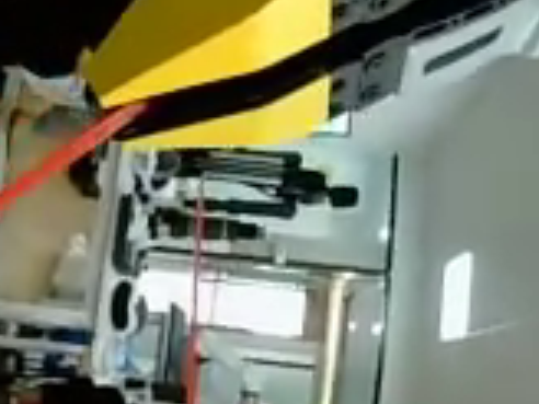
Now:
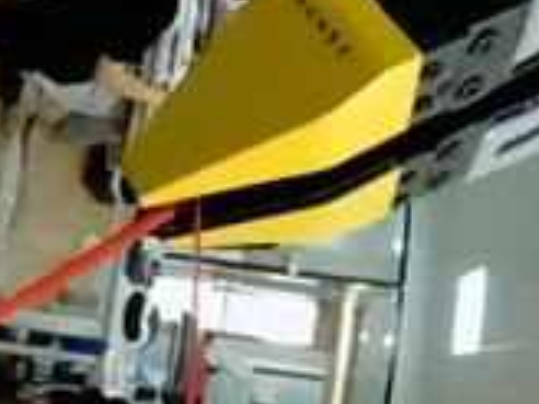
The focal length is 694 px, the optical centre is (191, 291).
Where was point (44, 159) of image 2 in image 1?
[28, 151]
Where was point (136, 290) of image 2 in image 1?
[122, 280]
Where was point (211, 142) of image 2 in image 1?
[157, 47]
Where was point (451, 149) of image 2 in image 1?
[376, 60]
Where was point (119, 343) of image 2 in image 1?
[107, 332]
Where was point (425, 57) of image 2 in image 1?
out of view
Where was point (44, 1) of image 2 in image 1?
out of view
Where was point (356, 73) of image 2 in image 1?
out of view
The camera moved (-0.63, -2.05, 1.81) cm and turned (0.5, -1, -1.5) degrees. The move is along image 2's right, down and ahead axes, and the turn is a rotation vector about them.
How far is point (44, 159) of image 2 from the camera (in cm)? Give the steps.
Same point in image 1: (28, 151)
Lens distortion: too large to triangulate
Estimated depth ≈ 331.3 cm
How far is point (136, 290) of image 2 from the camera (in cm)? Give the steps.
Same point in image 1: (122, 280)
Lens distortion: small
With the camera's turn undone = (122, 280) rotated by (-0.5, 1, 1.5) degrees = (134, 284)
Disparity in y = 284 - 290 = -6 px, too small to triangulate
Estimated depth ≈ 204.2 cm
